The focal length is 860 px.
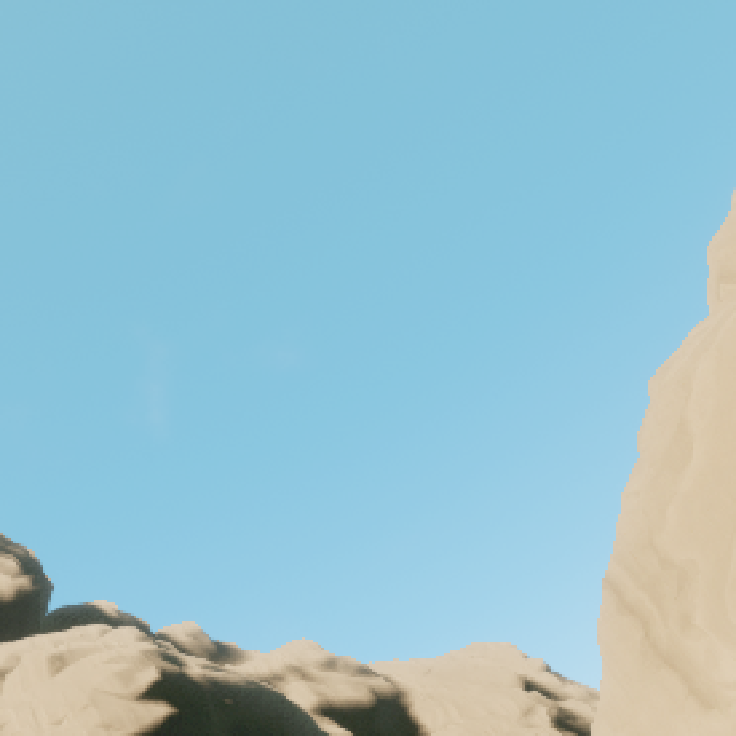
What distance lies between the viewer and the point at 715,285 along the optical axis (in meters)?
36.8

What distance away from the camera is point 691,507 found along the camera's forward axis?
973 inches

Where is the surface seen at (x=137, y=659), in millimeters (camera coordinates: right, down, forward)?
(-14643, 18708, 50685)

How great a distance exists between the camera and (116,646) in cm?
5235

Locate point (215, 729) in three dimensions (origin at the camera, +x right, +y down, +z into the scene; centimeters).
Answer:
(-974, 2337, 5124)

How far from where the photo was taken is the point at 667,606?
25155mm

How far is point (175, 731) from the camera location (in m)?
46.3

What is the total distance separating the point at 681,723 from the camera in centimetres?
2332

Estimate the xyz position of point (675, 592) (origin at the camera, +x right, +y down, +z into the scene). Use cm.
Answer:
(827, 650, 2510)

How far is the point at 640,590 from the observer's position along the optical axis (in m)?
25.7

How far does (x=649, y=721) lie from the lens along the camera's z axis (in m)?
23.8

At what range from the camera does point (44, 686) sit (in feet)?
155
